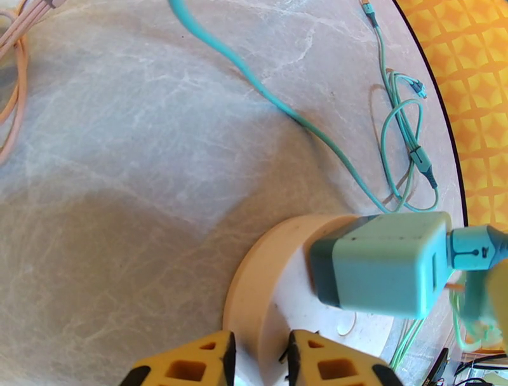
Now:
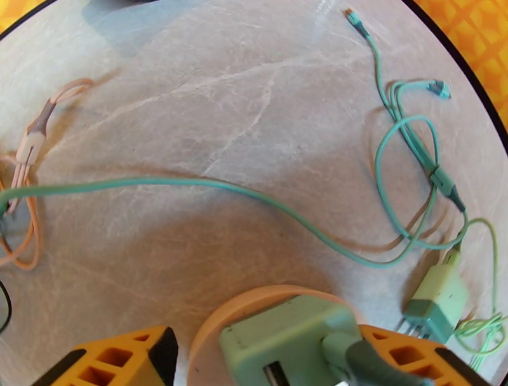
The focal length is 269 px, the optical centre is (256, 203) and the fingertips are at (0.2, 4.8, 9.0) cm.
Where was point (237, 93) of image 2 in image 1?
[286, 26]
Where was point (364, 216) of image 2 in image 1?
[371, 168]
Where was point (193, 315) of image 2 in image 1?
[234, 243]
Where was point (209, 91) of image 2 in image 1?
[263, 14]
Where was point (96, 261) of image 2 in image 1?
[108, 160]
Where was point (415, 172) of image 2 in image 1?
[401, 146]
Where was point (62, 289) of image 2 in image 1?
[41, 203]
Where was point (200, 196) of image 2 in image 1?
[252, 106]
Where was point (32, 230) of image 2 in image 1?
[16, 99]
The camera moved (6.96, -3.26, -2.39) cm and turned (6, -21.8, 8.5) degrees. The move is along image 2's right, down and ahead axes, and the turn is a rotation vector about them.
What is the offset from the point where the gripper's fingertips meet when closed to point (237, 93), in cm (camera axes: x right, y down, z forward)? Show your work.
In image 1: (286, 26)
Lens distortion: small
With the camera's turn undone = (286, 26) rotated by (-6, 21.8, -8.5) degrees = (366, 39)
Parallax in x = 366 − 237 = 129 px
Pixels from centre = 366 − 256 = 110 px
Depth = (focal length × move right − pixels from centre × move ahead) / parallax = (269 × 6.96 − 110 × (-2.39)) / 129 = (1872.24 − (-262.9)) / 129 = 2135.14 / 129 = 16.6 cm
Right of the camera ≈ -1.3 cm
Down from the camera ≈ -7.3 cm
From the fingertips = (right, down, depth) − fingertips = (-1.3, -7.3, 16.6) − (0.2, 4.8, 9.0) = (-1.5, -12.1, 7.6) cm
Between the fingers? no
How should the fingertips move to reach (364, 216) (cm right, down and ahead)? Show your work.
In image 1: (371, 168)
Lens distortion: small
With the camera's turn undone = (371, 168) rotated by (-6, 21.8, -8.5) degrees = (514, 160)
Parallax in x = 514 − 364 = 150 px
Pixels from centre = 514 − 256 = 258 px
Depth = (focal length × move right − pixels from centre × move ahead) / parallax = (269 × 6.96 − 258 × (-2.39)) / 150 = (1872.24 − (-616.62)) / 150 = 2488.86 / 150 = 16.6 cm
Right of the camera ≈ 7.1 cm
Down from the camera ≈ 0.8 cm
From the fingertips = (right, down, depth) − fingertips = (7.1, 0.8, 16.6) − (0.2, 4.8, 9.0) = (6.9, -4.0, 7.6) cm
Between the fingers? no
